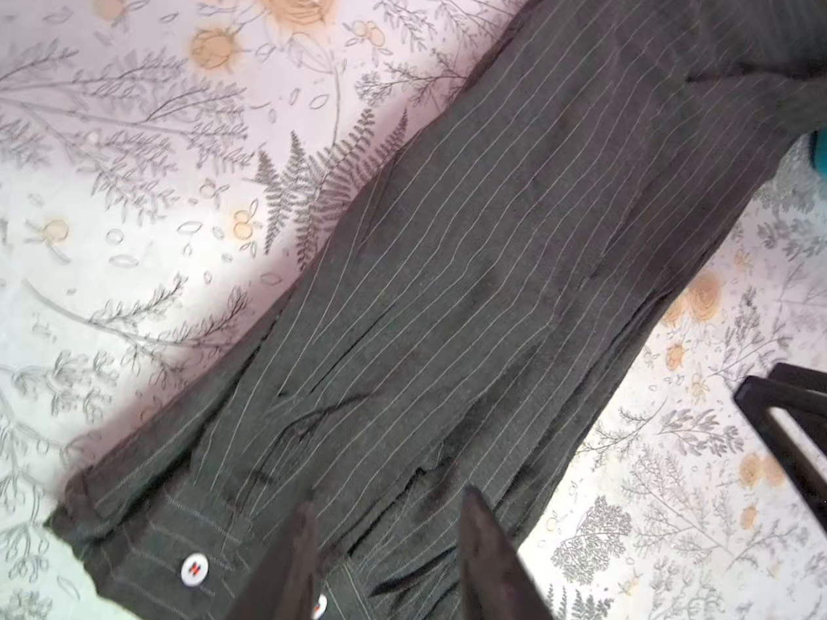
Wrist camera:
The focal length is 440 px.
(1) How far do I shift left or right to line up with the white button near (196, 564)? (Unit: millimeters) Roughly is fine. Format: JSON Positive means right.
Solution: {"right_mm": -88}
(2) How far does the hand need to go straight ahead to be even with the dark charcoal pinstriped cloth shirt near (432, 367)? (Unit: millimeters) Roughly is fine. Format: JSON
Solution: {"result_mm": 138}
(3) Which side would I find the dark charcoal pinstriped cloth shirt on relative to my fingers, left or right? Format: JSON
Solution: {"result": "right"}
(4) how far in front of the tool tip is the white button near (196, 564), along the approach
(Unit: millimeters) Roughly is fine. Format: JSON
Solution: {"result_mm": 63}
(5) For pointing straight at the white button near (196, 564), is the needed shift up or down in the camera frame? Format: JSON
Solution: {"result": "down"}
